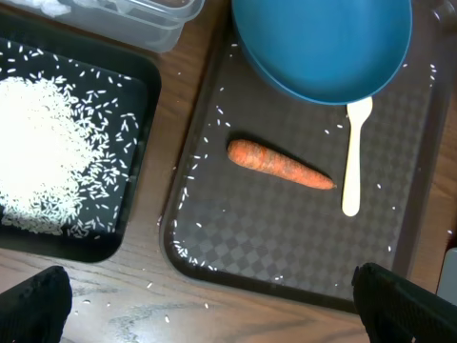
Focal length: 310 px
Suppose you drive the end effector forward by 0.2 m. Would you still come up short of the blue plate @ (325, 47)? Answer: Yes.
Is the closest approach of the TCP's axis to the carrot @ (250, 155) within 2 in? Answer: No.
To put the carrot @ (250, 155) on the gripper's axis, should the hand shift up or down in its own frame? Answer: down
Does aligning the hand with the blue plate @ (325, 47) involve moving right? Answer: Yes.
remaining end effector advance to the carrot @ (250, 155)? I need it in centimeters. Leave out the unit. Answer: 21.4
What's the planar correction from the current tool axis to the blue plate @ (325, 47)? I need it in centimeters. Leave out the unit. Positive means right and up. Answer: 13.3, 4.5
